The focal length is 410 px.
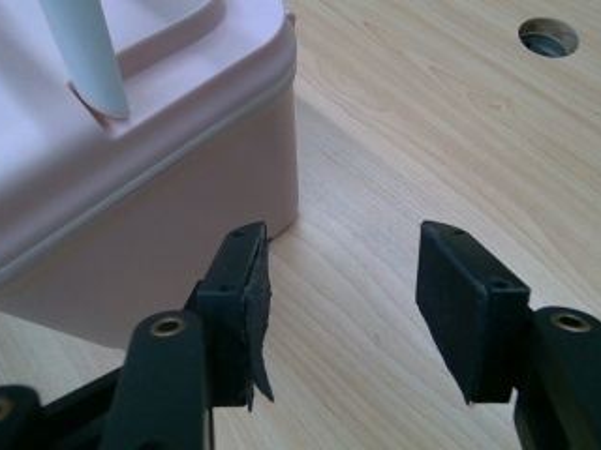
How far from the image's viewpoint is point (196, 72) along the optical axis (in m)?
0.140

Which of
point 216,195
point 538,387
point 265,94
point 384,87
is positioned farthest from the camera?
point 384,87

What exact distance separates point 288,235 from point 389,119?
123 mm

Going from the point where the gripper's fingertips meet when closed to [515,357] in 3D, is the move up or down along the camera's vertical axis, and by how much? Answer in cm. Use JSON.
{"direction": "down", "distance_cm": 1.8}

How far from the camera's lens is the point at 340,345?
237 mm

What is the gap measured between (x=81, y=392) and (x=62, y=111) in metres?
0.087

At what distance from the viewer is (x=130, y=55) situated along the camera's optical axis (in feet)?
0.437

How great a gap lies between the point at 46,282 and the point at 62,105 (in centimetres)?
6.3

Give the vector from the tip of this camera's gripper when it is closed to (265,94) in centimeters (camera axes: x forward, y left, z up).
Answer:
(4.4, 2.5, 5.6)

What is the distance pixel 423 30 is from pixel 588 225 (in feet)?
0.686

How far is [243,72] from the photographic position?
0.146 meters

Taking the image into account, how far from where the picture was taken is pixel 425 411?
0.220 m

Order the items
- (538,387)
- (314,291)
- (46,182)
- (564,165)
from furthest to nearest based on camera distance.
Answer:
(564,165) → (314,291) → (46,182) → (538,387)

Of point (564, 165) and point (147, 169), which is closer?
point (147, 169)

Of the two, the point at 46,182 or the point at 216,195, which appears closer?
the point at 46,182

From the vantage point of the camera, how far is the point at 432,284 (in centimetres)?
9.4

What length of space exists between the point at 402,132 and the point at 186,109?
0.668 feet

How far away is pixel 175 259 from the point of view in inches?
7.75

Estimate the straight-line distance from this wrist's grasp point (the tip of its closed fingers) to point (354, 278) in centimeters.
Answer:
14.7

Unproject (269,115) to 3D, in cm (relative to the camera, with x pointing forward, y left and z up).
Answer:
(16.6, 1.2, 4.4)

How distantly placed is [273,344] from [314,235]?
7.4 centimetres

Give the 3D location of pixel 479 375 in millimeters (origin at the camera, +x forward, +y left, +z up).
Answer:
(75, -33, -28)

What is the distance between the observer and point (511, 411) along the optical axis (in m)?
0.218

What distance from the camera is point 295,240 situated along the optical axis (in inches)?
10.54

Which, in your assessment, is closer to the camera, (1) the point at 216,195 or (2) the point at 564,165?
(1) the point at 216,195

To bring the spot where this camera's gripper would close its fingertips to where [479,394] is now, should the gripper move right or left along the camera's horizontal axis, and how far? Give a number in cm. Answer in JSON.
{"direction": "right", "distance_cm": 2.2}

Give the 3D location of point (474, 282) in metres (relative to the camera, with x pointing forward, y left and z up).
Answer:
(0.074, -0.032, -0.010)
